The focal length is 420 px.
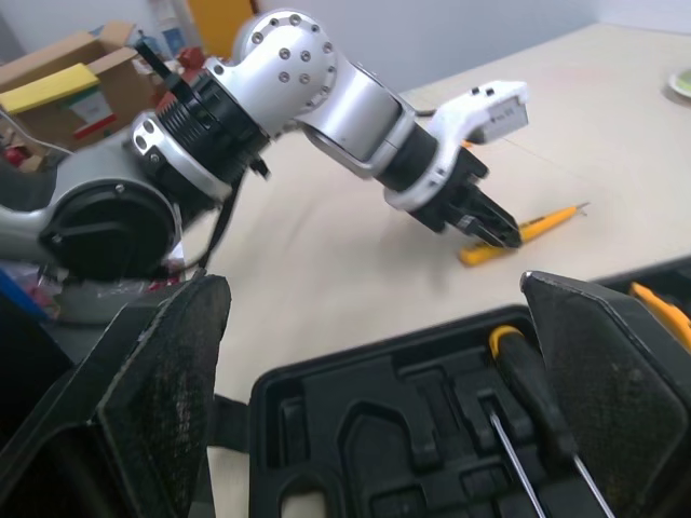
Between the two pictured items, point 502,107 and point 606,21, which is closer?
point 502,107

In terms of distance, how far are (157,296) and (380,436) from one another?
0.606ft

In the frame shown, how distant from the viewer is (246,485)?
23.0 centimetres

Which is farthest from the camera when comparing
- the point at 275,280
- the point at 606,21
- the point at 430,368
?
the point at 606,21

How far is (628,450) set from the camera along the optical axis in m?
0.06

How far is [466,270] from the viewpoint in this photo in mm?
322

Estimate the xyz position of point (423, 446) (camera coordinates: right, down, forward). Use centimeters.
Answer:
(3.9, 9.5, 21.6)

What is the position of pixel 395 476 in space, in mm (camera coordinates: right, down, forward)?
(24, 108, 211)

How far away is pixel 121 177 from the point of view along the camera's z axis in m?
0.23

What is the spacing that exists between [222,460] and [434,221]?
0.21 m

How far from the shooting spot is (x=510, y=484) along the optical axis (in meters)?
0.20

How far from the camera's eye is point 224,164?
0.26 meters

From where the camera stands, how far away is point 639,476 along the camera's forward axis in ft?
0.20

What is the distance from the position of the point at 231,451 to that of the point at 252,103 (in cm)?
20.3

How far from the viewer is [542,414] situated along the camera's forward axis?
0.21 metres

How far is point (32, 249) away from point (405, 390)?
8.78 inches

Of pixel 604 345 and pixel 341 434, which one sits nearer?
pixel 604 345

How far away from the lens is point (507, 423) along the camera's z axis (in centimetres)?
21.7

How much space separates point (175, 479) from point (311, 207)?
407 millimetres

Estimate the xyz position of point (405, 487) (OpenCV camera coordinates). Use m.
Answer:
(0.028, 0.111, 0.206)

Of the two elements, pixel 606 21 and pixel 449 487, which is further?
pixel 606 21

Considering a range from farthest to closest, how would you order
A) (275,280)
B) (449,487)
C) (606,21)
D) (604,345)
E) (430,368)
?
(606,21), (275,280), (430,368), (449,487), (604,345)

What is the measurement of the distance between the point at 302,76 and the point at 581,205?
10.05 inches
